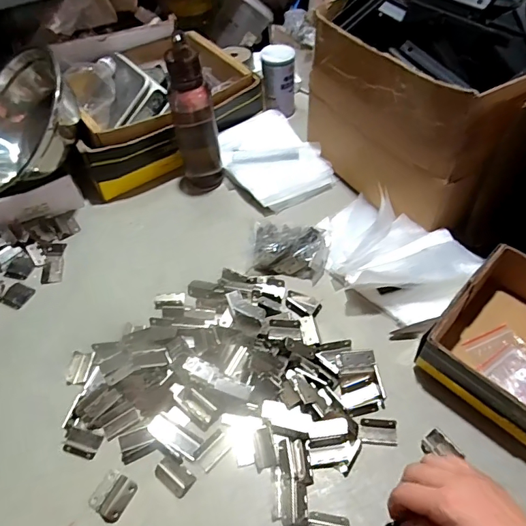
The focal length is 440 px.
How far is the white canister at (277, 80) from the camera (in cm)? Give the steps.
Edge pixels: (285, 44), (285, 116)
True size ≈ 14.5 cm
Size in the image = 116 − 44 = 72 px
Depth = focal length × true size ÷ size in the image = 440 × 14.5 ÷ 72 = 88.6 cm
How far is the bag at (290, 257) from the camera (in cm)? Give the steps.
Edge pixels: (252, 253), (328, 253)
True size ≈ 11.3 cm
Size in the image = 328 − 252 = 76 px
Depth = focal length × true size ÷ size in the image = 440 × 11.3 ÷ 76 = 65.4 cm
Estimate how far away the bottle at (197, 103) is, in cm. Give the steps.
Edge pixels: (182, 31), (201, 194)
True size ≈ 26.2 cm
Size in the image = √((201 − 182)² + (194 − 31)²) = 164 px
Depth = focal length × true size ÷ size in the image = 440 × 26.2 ÷ 164 = 70.3 cm
